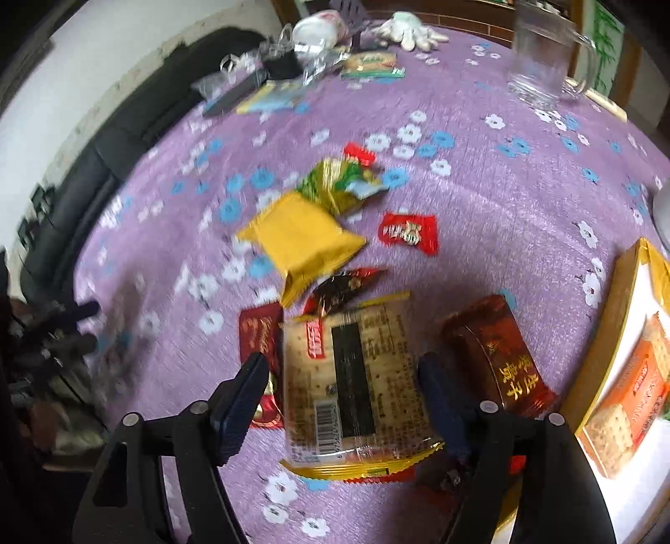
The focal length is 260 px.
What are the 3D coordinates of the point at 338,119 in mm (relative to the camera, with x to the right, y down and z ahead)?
(-4, -178, 231)

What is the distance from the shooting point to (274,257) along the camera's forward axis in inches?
6.01

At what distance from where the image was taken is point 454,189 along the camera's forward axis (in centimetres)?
17.5

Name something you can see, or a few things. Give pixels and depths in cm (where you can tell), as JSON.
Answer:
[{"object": "clear cracker pack", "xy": [356, 377]}, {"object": "dark red bar", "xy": [258, 338], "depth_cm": 16.2}, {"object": "yellow tray", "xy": [607, 334]}, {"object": "brown packet", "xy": [498, 351], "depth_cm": 11.1}]

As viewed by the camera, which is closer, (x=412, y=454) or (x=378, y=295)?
(x=412, y=454)

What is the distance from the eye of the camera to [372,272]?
0.16m

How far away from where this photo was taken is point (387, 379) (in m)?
0.11

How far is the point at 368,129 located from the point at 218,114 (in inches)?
10.53

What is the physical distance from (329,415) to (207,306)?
0.440 ft

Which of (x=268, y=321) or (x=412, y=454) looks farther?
(x=268, y=321)

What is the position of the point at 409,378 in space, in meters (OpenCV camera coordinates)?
(0.030, 0.041, 0.108)

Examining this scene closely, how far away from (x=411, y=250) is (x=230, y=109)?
0.36 meters

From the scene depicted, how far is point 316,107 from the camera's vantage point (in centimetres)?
24.9

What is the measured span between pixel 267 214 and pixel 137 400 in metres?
0.21

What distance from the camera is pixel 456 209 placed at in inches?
6.66

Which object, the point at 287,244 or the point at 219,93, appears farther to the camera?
the point at 219,93

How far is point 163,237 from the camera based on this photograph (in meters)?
0.23

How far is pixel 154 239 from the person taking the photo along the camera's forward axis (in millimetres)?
238
